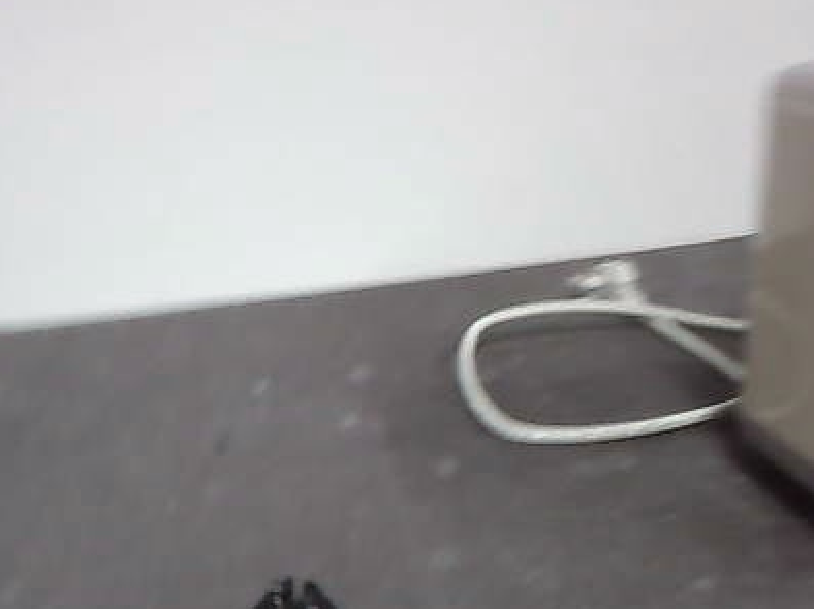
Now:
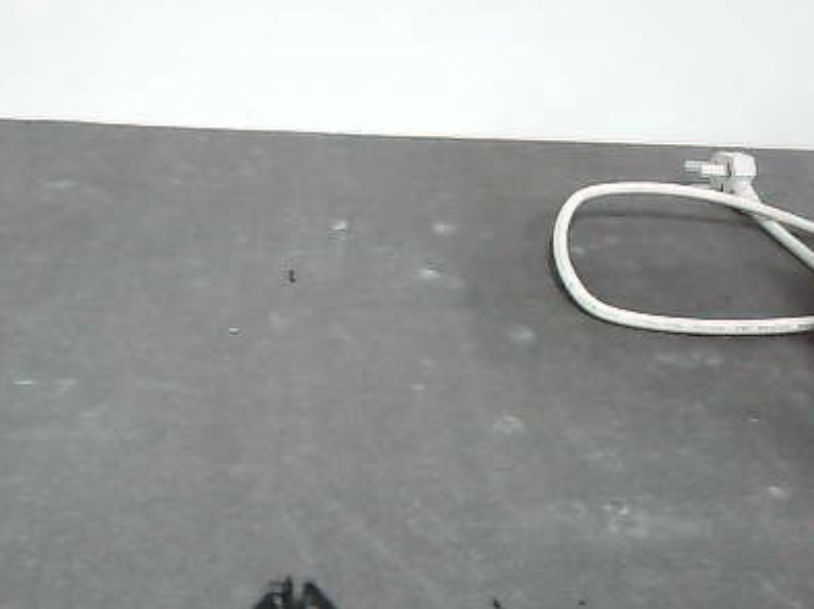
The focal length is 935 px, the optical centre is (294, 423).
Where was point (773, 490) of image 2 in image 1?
[700, 584]
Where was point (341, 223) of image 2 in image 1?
[261, 387]
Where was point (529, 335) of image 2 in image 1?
[452, 466]
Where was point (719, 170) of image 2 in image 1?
[602, 280]
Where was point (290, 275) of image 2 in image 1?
[219, 445]
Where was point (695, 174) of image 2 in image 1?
[581, 287]
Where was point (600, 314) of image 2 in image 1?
[513, 436]
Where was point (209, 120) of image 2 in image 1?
[127, 307]
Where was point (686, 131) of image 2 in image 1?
[569, 248]
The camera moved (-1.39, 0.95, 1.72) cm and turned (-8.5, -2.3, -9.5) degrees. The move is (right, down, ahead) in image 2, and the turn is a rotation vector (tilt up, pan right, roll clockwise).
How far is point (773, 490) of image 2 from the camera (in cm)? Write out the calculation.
In image 1: (700, 584)
Lens distortion: small
With the camera's turn undone = (700, 584) rotated by (8.5, 2.3, 9.5) degrees = (716, 513)
Parallax in x = 716 - 773 = -57 px
Pixels from centre = 716 - 294 = 422 px
Depth = (focal length · move right - pixels from centre · move ahead) / parallax = (935 · (-1.39) - 422 · 1.72) / (-57) = (-1299.65 - 725.84) / (-57) = -2025.49 / (-57) = 35.5 cm
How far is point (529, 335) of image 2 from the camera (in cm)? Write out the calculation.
In image 1: (452, 466)
Lens distortion: small
With the camera's turn undone = (452, 466) rotated by (8.5, 2.3, 9.5) degrees = (493, 356)
Parallax in x = 493 - 529 = -36 px
Pixels from centre = 493 - 294 = 199 px
Depth = (focal length · move right - pixels from centre · move ahead) / parallax = (935 · (-1.39) - 199 · 1.72) / (-36) = (-1299.65 - 342.28) / (-36) = -1641.93 / (-36) = 45.6 cm
